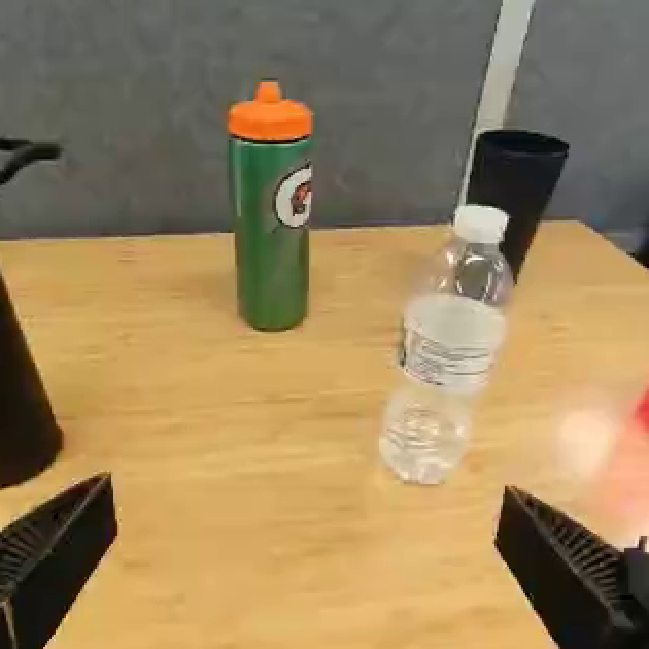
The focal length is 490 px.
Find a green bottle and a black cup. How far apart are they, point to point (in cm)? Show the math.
Green bottle: pixel (270, 126), depth ≈ 39.6 cm
Black cup: pixel (518, 165), depth ≈ 46.7 cm
Offset across the image ≈ 23.1 cm
Depth offset = 46.7 - 39.6 = 7.1 cm
Distance = √(offset across the image² + depth offset²) = √(23.1² + 7.1²) = 24.2 cm
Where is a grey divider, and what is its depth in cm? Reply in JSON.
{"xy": [91, 11], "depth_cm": 54.7}
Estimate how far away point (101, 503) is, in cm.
17.1
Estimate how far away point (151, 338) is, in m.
0.51
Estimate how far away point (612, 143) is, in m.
0.74
